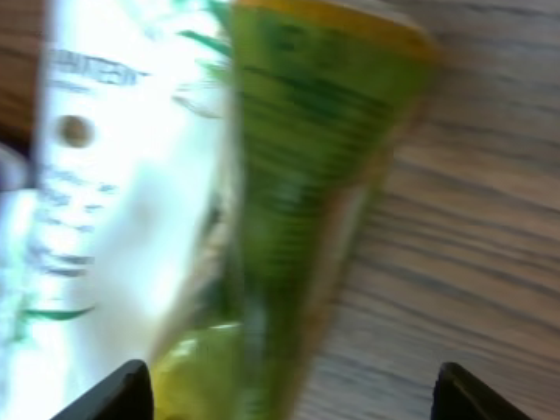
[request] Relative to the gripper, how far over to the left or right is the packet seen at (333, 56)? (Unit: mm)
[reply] 8mm right.
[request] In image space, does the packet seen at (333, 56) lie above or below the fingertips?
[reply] Above.
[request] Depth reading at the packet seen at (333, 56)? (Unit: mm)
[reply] 86mm.
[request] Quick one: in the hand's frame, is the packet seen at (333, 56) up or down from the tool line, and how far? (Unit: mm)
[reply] 58mm up.
